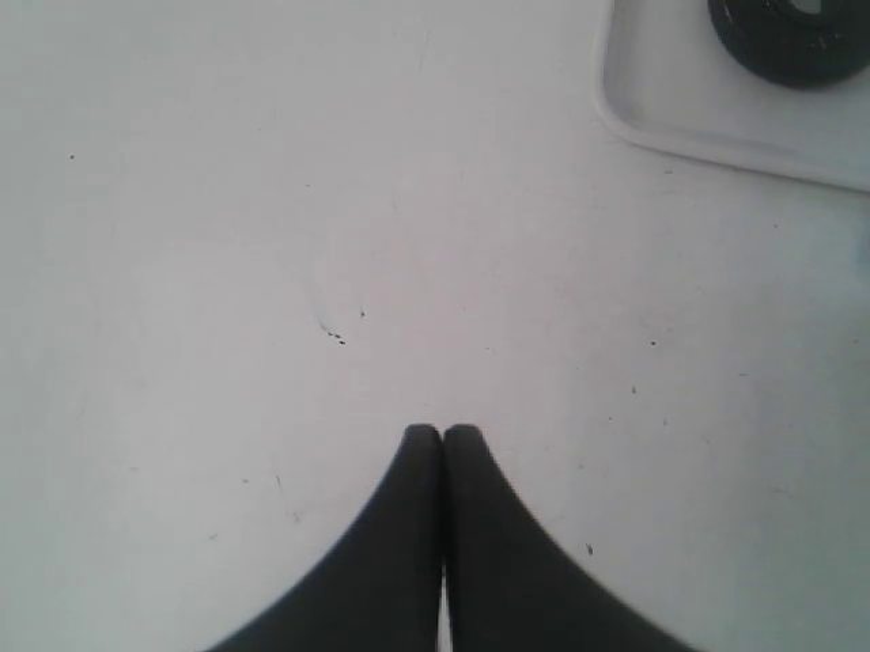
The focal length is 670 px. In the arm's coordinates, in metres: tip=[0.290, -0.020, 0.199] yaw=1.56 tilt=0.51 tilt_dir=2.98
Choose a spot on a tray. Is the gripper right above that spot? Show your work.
Tray: pixel (680, 116)
Going straight down, the gripper lands at: (402, 425)
Offset right in the image ≈ 0.138 m
Offset up in the image ≈ 0.155 m
Image right, in the arm's axes = (cos(yaw), sin(yaw)) = (cos(1.56), sin(1.56)) = (0.011, 1.000)
Image up, in the arm's axes = (-sin(yaw), cos(yaw)) = (-1.000, 0.011)
Move = offset right × image right + offset up × image up = 0.138 × (0.011, 1.000) + 0.155 × (-1.000, 0.011) = (-0.153, 0.140) m
Target = tip + move = (0.290, -0.020) + (-0.153, 0.140) = (0.137, 0.120) m
Length of the move = √((-0.153)² + 0.140²) = 0.207 m
Lined up (within 0.02 m)? 0.207 ≥ 0.02, so no
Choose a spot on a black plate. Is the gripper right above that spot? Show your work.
Black plate: pixel (795, 41)
Going straight down, the gripper lands at: (402, 425)
Offset right in the image ≈ 0.191 m
Offset up in the image ≈ 0.187 m
Image right, in the arm's axes = (cos(yaw), sin(yaw)) = (cos(1.56), sin(1.56)) = (0.011, 1.000)
Image up, in the arm's axes = (-sin(yaw), cos(yaw)) = (-1.000, 0.011)
Move = offset right × image right + offset up × image up = 0.191 × (0.011, 1.000) + 0.187 × (-1.000, 0.011) = (-0.185, 0.193) m
Target = tip + move = (0.290, -0.020) + (-0.185, 0.193) = (0.105, 0.173) m
Length of the move = √((-0.185)² + 0.193²) = 0.267 m
Lined up (within 0.02 m)? 0.267 ≥ 0.02, so no
